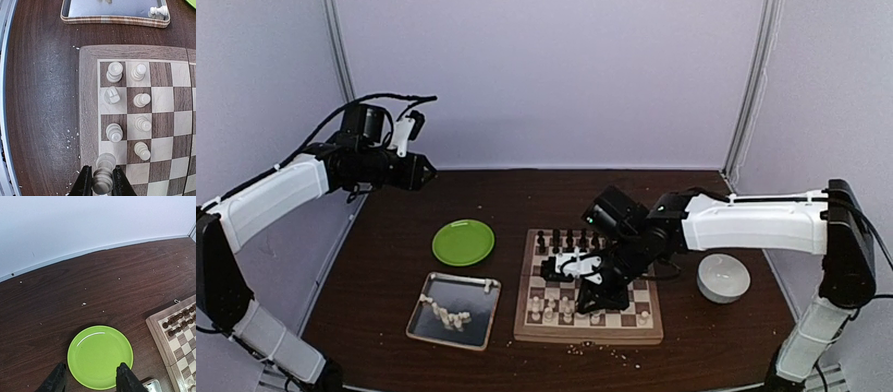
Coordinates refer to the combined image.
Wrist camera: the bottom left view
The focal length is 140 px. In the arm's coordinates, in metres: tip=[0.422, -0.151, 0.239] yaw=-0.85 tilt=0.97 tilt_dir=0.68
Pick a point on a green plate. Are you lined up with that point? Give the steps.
Green plate: pixel (99, 347)
Where the gripper would land if it went straight down: (86, 371)
Gap right in the picture: about 0.031 m
Gap up in the picture: about 0.058 m
Picture right, in the arm's axes = (cos(yaw), sin(yaw)) = (cos(-0.85), sin(-0.85)) = (0.660, -0.751)
Picture up, in the arm's axes = (-sin(yaw), cos(yaw)) = (0.751, 0.660)
Move = gap right * picture right + gap up * picture up = 0.031 * (0.660, -0.751) + 0.058 * (0.751, 0.660) = (0.064, 0.015) m
Target = tip + move = (0.422, -0.151) + (0.064, 0.015) = (0.486, -0.136) m
Length of the move = sqrt(0.064^2 + 0.015^2) = 0.066 m
Lined up (within 0.02 m)? 0.066 >= 0.02, so no
